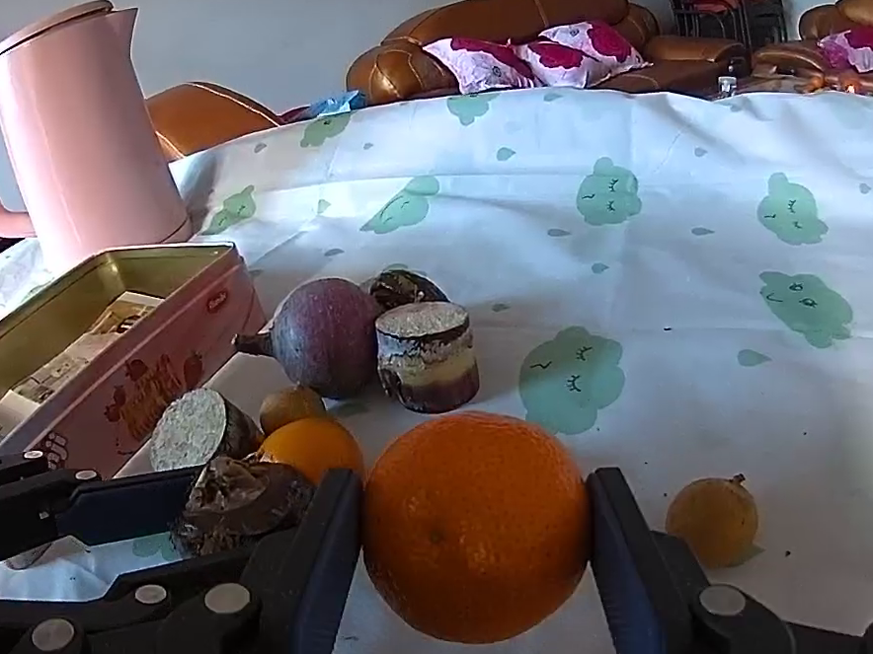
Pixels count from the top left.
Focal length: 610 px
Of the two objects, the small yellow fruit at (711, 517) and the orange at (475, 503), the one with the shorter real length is the small yellow fruit.
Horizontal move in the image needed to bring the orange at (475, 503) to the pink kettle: left.
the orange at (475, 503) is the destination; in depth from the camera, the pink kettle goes closer
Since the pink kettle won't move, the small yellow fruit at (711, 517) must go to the left in the image to meet it.
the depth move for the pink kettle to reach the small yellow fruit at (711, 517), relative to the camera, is closer
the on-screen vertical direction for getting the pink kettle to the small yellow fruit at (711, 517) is down
